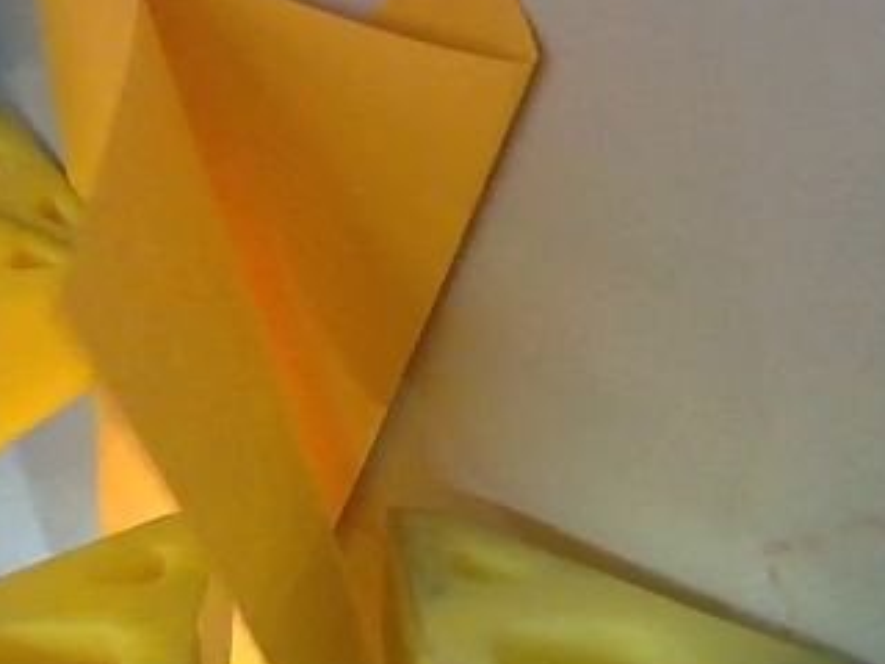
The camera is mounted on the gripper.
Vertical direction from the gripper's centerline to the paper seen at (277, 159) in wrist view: Up
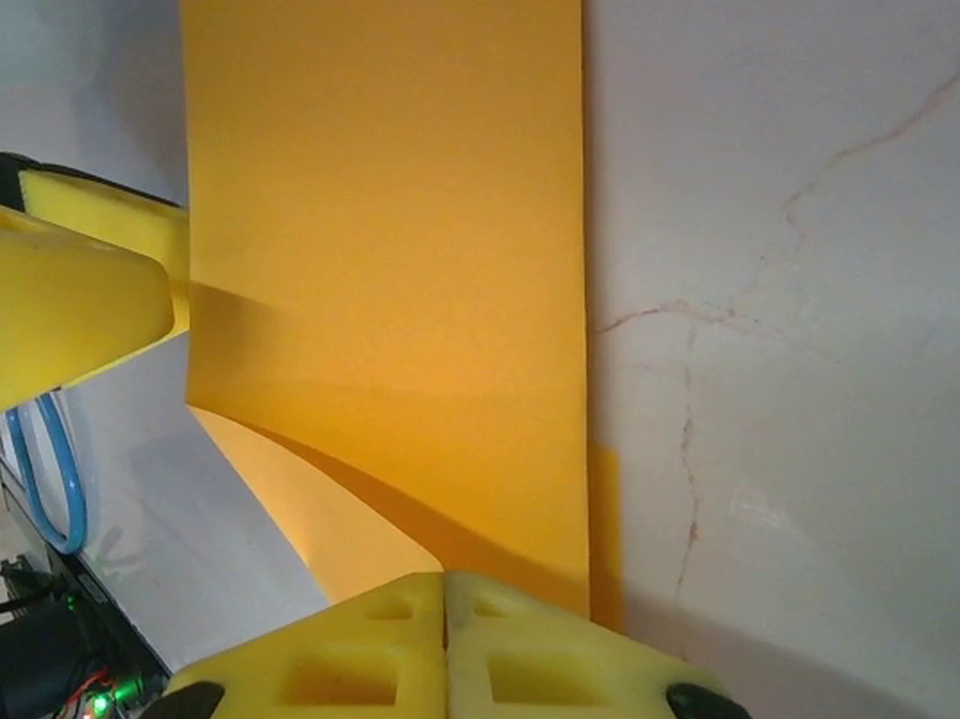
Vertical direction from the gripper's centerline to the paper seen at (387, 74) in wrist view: Up
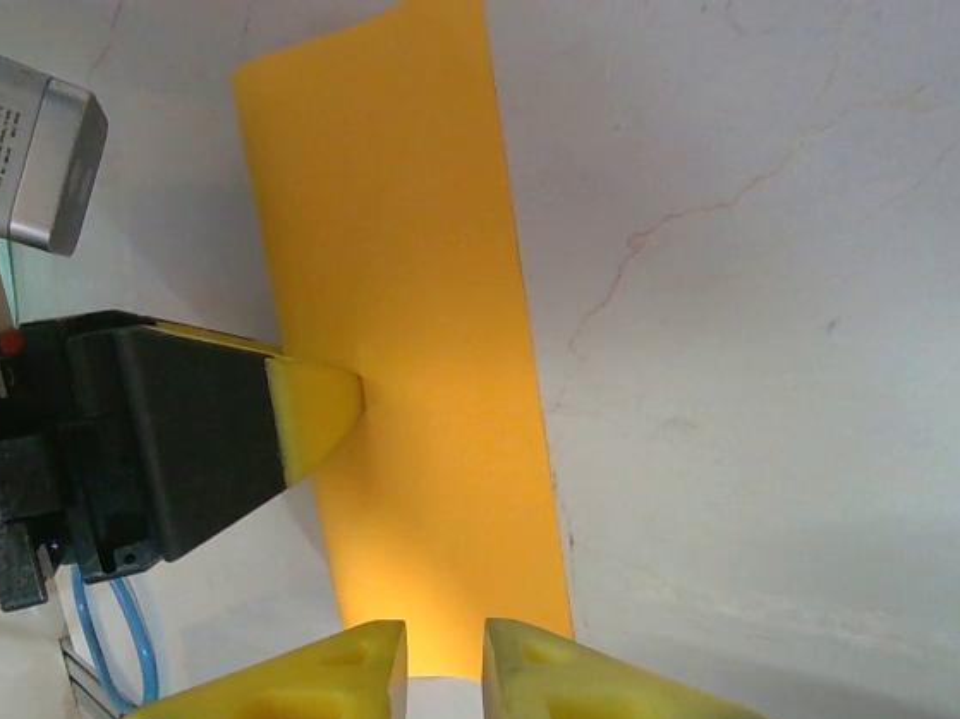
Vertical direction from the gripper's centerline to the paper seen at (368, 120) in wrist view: Up
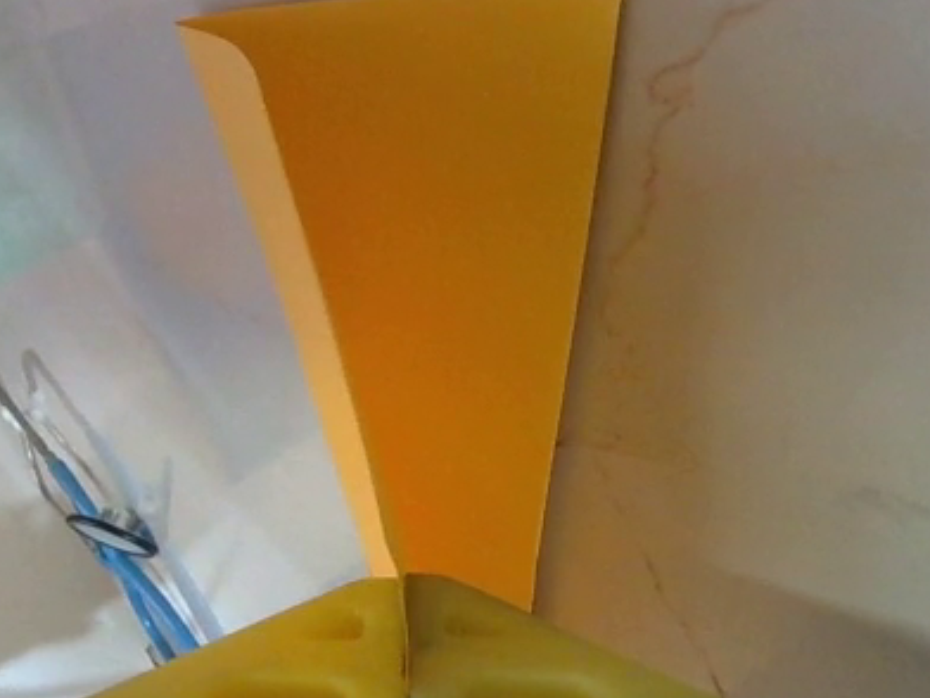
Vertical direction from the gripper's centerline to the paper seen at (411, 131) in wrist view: Up
